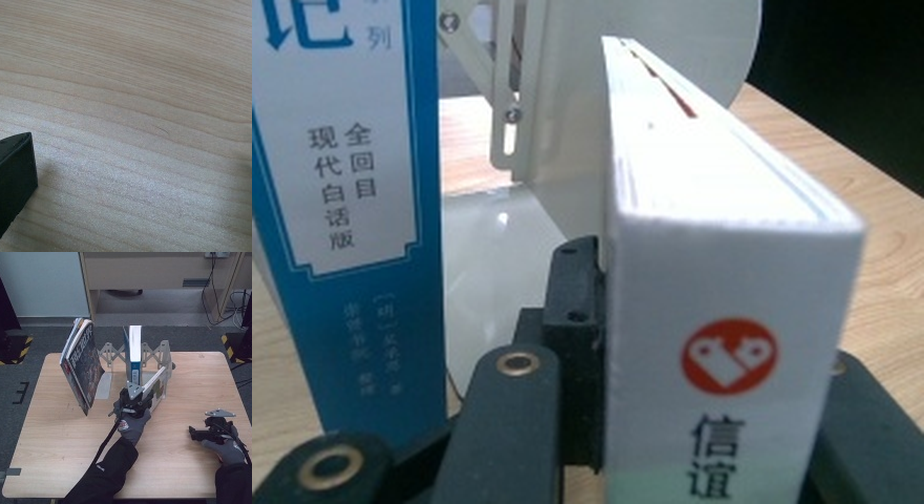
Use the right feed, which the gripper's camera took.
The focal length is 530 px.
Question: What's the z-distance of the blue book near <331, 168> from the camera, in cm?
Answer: approx. 7.6 cm

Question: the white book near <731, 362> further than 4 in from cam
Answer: nope

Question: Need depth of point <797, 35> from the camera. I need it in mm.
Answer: approx. 1288 mm

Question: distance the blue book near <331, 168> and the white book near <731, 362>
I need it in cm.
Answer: approx. 6.1 cm

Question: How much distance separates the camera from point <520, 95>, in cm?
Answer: approx. 28.3 cm

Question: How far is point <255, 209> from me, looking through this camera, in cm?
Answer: approx. 7.5 cm

